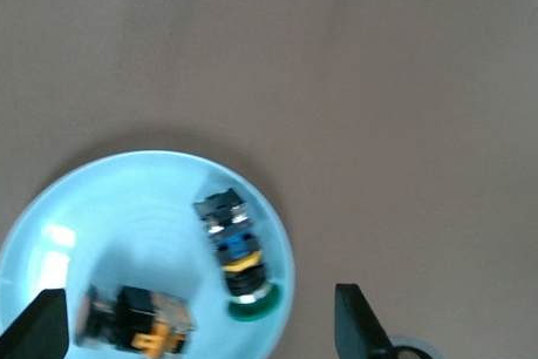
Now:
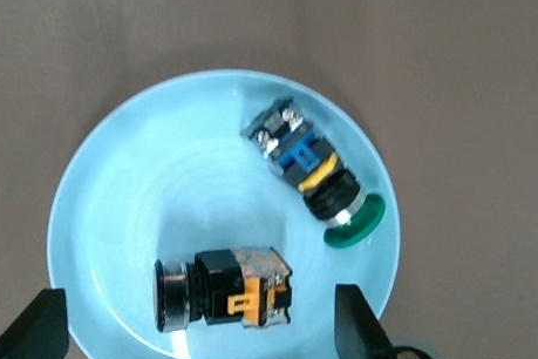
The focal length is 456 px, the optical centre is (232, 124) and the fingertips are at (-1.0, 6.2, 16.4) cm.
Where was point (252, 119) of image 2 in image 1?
[206, 197]
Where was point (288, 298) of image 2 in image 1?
[185, 348]
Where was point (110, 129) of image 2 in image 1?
[92, 170]
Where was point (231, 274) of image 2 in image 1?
[148, 316]
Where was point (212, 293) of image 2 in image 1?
[127, 327]
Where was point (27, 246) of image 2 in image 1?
out of view
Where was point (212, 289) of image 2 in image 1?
[128, 323]
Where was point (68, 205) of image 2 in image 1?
[33, 220]
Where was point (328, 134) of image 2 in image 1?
[259, 229]
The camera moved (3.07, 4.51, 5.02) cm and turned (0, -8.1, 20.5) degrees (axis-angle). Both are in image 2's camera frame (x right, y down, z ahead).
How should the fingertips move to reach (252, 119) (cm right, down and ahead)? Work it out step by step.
Same point in image 1: (206, 197)
Lens distortion: small
With the camera's turn undone = (206, 197) rotated by (0, 8.1, -20.5) degrees = (297, 190)
Parallax in y = 190 - 119 = 71 px
Pixels from centre = 190 - 124 = 66 px
Depth = (focal length * move down - pixels from centre * move ahead) / parallax = (456 * 4.51 - 66 * 5.02) / 71 = (2056.56 - 331.32) / 71 = 1725.24 / 71 = 24.3 cm
Right of the camera = (x - centre x) * depth / focal length = (252 - 232) * 24.3 / 456 = 1.1 cm
Down from the camera = (y - centre y) * depth / focal length = (119 - 124) * 24.3 / 456 = -0.3 cm
From the fingertips = (right, down, depth) - fingertips = (1.1, -0.3, 24.3) - (-1.0, 6.2, 16.4) = (2.1, -6.5, 7.9) cm
Would the fingertips close on that exact spot? no
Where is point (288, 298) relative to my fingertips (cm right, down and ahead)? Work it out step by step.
Same point in image 1: (185, 348)
Lens distortion: small
With the camera's turn undone = (185, 348) rotated by (0, 8.1, -20.5) degrees = (330, 341)
Parallax in y = 341 - 298 = 43 px
Pixels from centre = 341 - 124 = 217 px
Depth = (focal length * move down - pixels from centre * move ahead) / parallax = (456 * 4.51 - 217 * 5.02) / 43 = (2056.56 - 1089.34) / 43 = 967.22 / 43 = 22.5 cm
Right of the camera = (x - centre x) * depth / focal length = (288 - 232) * 22.5 / 456 = 2.8 cm
Down from the camera = (y - centre y) * depth / focal length = (298 - 124) * 22.5 / 456 = 8.6 cm
From the fingertips = (right, down, depth) - fingertips = (2.8, 8.6, 22.5) - (-1.0, 6.2, 16.4) = (3.8, 2.4, 6.1) cm
Would the fingertips close on that exact spot? no
